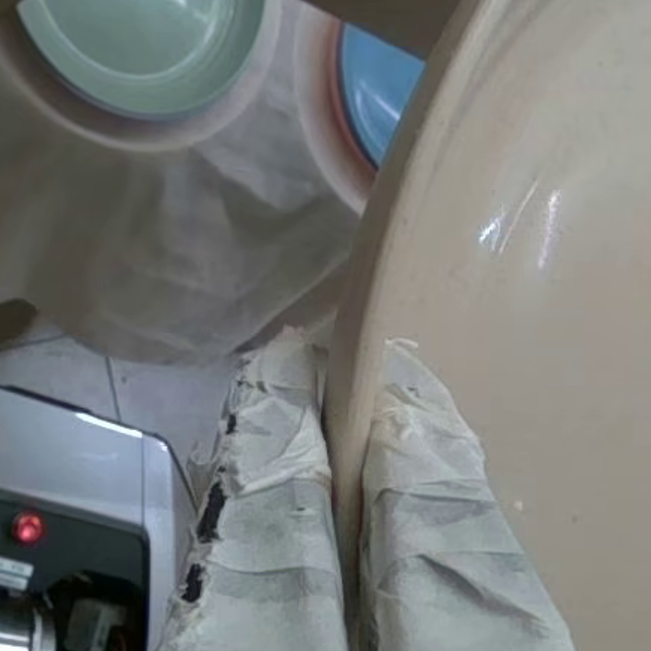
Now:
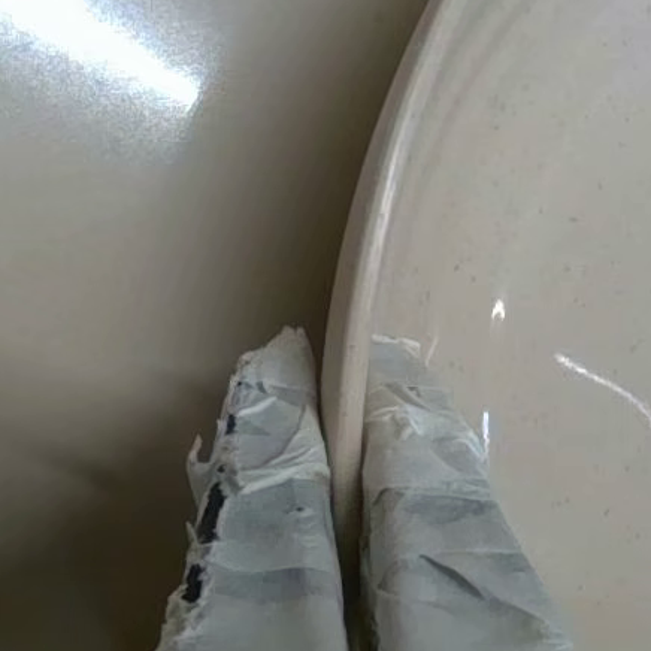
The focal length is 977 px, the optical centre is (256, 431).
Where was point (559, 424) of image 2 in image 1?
out of view
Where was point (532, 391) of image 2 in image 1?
out of view
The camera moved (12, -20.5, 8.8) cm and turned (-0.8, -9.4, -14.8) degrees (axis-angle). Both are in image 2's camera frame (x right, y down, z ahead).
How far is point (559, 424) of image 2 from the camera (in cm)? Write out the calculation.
Same point in image 1: out of view, so can't triangulate
Depth ~ 17.3 cm
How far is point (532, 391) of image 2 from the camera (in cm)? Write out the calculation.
Same point in image 1: out of view, so can't triangulate
Depth ~ 16.9 cm
